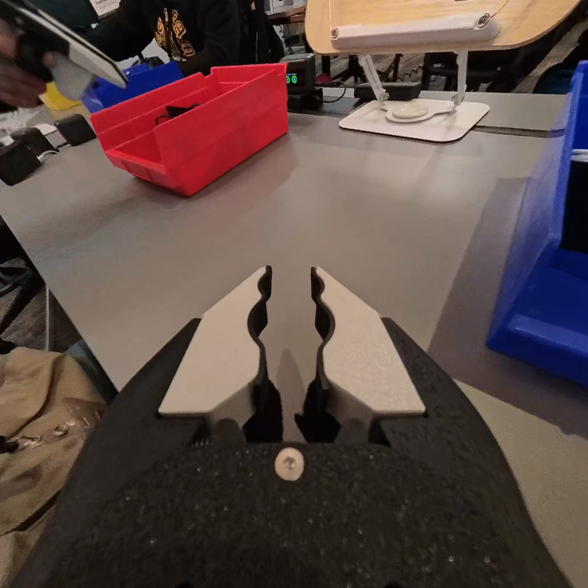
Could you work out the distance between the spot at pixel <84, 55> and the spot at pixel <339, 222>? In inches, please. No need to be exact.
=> I get 14 inches.
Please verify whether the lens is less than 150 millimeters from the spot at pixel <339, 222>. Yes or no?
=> No.
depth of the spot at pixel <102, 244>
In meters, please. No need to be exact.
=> 0.35 meters, roughly.
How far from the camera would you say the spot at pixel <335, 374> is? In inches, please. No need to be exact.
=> The spot at pixel <335, 374> sits about 3 inches away.
